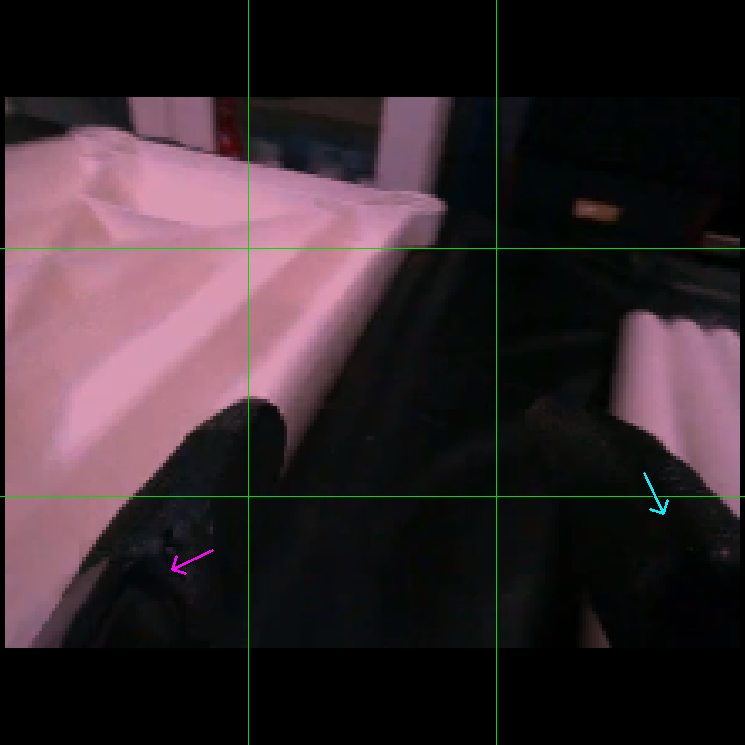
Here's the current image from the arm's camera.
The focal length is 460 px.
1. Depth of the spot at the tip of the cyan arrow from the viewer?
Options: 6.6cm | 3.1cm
6.6cm
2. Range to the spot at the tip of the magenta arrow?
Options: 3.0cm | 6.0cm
6.0cm
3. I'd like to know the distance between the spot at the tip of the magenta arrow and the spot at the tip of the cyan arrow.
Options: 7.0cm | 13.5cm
7.0cm
